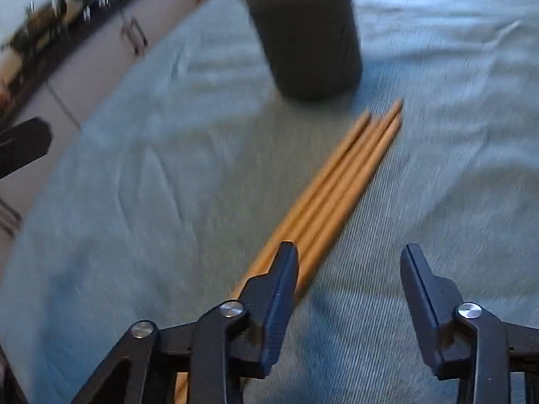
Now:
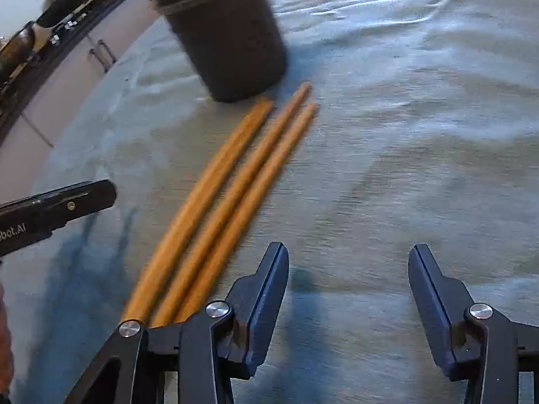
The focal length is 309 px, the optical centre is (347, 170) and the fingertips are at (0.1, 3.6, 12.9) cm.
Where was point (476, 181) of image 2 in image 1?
[535, 206]
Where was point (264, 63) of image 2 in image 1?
[343, 71]
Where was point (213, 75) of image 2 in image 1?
[289, 74]
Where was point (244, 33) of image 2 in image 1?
[330, 40]
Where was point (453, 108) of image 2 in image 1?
[519, 137]
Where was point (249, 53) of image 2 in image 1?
[330, 59]
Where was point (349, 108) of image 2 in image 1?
[428, 125]
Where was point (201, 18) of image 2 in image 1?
[286, 18]
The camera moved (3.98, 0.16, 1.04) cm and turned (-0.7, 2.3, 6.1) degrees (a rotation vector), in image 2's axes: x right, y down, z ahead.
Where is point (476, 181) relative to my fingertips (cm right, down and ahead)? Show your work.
Match in image 1: (535, 206)
Lens distortion: too large to triangulate
Depth ≈ 14.2 cm
Right of the camera ≈ 6.3 cm
Down from the camera ≈ 0.6 cm
Offset = (right, down, depth) − fingertips = (6.3, 0.6, 14.2) − (0.1, 3.6, 12.9) = (6.2, -3.0, 1.3) cm
If I closed now, would that point be between the fingertips? no
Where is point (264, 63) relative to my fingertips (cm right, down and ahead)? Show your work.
Match in image 1: (343, 71)
Lens distortion: too large to triangulate
Depth ≈ 21.0 cm
Right of the camera ≈ -6.1 cm
Down from the camera ≈ -7.8 cm
Offset = (right, down, depth) − fingertips = (-6.1, -7.8, 21.0) − (0.1, 3.6, 12.9) = (-6.2, -11.4, 8.1) cm
If I closed now, would that point be between the fingertips? no
